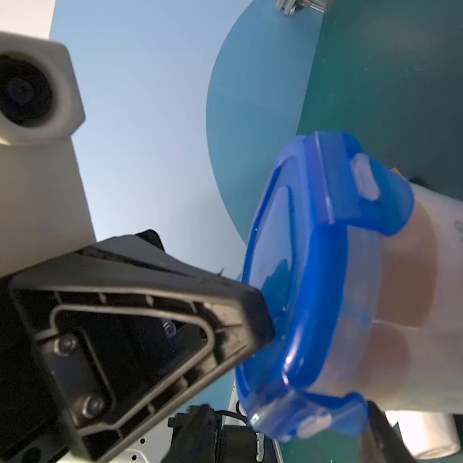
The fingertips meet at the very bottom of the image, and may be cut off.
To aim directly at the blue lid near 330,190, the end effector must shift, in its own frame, up.
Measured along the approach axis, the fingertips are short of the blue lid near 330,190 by 1.4 centimetres.
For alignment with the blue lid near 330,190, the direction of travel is right.
